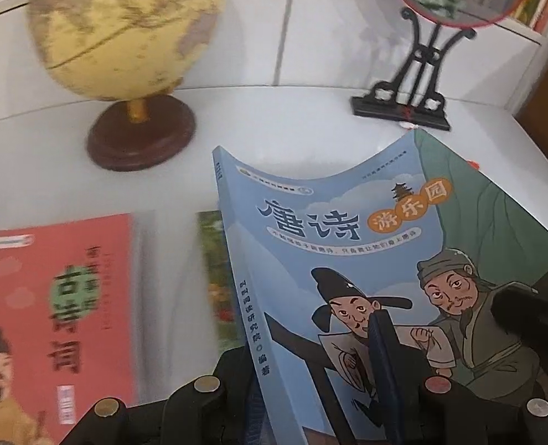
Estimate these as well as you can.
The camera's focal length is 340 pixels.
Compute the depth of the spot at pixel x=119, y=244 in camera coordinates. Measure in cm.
24.9 cm.
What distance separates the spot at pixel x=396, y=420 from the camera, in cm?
6.9 cm.
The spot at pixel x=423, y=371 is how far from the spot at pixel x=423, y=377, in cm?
0.4 cm.
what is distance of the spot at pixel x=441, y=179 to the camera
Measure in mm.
195 mm.
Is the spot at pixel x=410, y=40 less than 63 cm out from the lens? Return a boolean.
True
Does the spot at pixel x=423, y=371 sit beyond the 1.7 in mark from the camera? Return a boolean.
True
